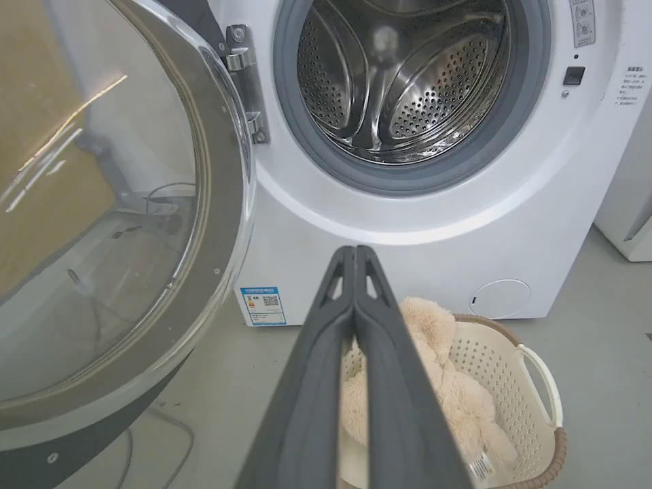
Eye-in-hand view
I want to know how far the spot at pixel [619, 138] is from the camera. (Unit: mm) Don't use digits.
three hundred ninety-three millimetres
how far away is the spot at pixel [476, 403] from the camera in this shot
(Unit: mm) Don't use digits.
four hundred thirty-six millimetres
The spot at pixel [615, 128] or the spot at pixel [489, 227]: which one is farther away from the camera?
the spot at pixel [489, 227]
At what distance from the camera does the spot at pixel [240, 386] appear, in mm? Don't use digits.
six hundred thirty-one millimetres
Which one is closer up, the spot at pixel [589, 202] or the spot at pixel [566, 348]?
the spot at pixel [589, 202]
